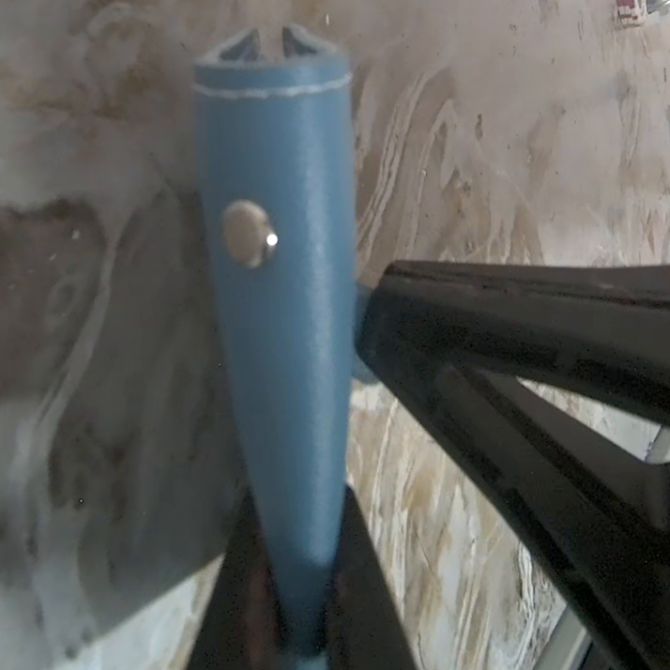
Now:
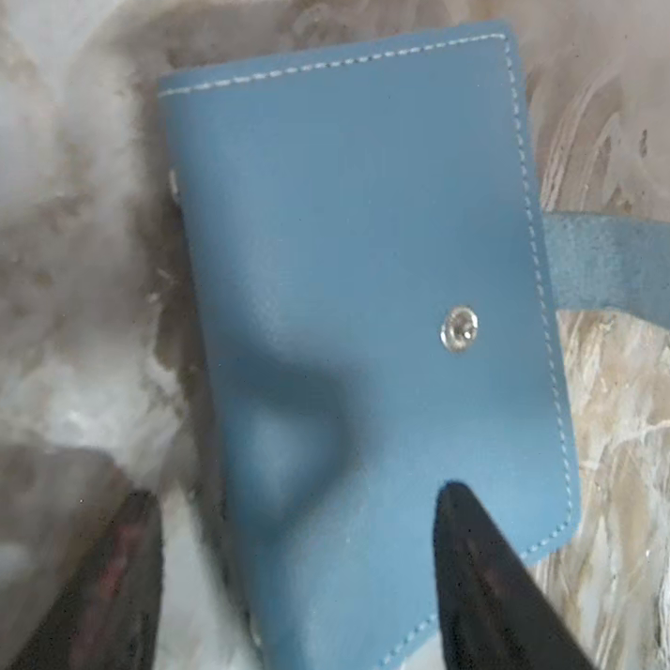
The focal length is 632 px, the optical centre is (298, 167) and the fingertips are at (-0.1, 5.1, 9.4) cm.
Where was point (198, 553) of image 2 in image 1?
[3, 600]
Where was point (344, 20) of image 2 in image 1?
[149, 18]
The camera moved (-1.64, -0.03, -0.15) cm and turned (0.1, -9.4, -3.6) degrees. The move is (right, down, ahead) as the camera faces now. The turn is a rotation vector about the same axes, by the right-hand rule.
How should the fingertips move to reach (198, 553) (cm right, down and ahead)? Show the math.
In image 1: (3, 600)
Lens distortion: small
With the camera's turn undone = (3, 600) rotated by (-0.1, 9.4, 3.6) degrees = (97, 560)
Parallax in x = 97 - 198 = -101 px
Pixels from centre = 97 - 298 = -201 px
Depth = (focal length * move right - pixels from centre * move ahead) / parallax = (632 * (-1.64) - (-201) * (-0.15)) / (-101) = (-1036.48 - 30.15) / (-101) = -1066.63 / (-101) = 10.6 cm
Right of the camera: about -1.7 cm
Down from the camera: about 6.0 cm
Offset = (right, down, depth) - fingertips = (-1.7, 6.0, 10.6) - (-0.1, 5.1, 9.4) = (-1.6, 0.9, 1.2) cm
Between the fingers? maybe
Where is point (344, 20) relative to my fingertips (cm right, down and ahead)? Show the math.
In image 1: (149, 18)
Lens distortion: small
With the camera's turn undone = (149, 18) rotated by (-0.1, 9.4, 3.6) degrees = (265, 17)
Parallax in x = 265 - 344 = -79 px
Pixels from centre = 265 - 298 = -33 px
Depth = (focal length * move right - pixels from centre * move ahead) / parallax = (632 * (-1.64) - (-33) * (-0.15)) / (-79) = (-1036.48 - 4.95) / (-79) = -1041.43 / (-79) = 13.2 cm
Right of the camera: about 1.0 cm
Down from the camera: about -2.9 cm
Offset = (right, down, depth) - fingertips = (1.0, -2.9, 13.2) - (-0.1, 5.1, 9.4) = (1.1, -8.0, 3.8) cm
Between the fingers? no
